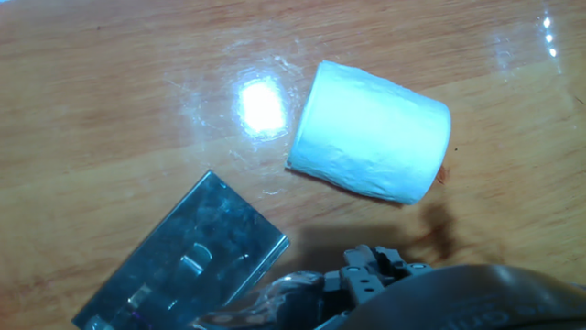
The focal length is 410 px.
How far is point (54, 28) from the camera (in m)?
0.378
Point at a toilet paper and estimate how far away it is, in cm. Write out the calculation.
Position in the image: (373, 137)
Endpoints: (303, 112), (442, 159)
Size in the image = √((442 − 303)² + (159 − 112)²) = 147 px
True size ≈ 11.0 cm
Distance from the camera = focal length × true size / size in the image = 410 × 11.0 / 147 = 30.7 cm
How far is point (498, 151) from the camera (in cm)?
40.1
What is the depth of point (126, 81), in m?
0.382
